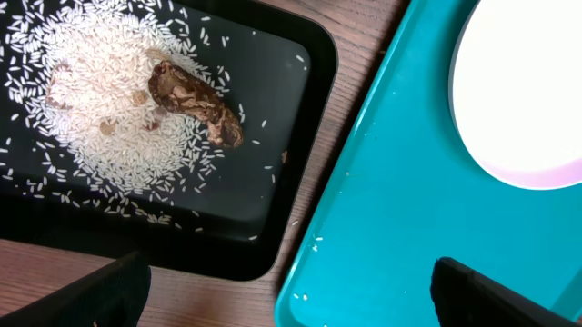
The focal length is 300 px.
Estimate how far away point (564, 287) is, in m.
0.30
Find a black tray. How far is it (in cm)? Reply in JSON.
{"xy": [243, 207], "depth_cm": 24.3}
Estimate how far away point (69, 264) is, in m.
0.24
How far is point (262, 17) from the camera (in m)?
0.19
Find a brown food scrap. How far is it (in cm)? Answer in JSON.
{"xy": [180, 92], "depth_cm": 18.8}
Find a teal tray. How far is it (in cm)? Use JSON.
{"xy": [415, 208], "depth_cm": 25.8}
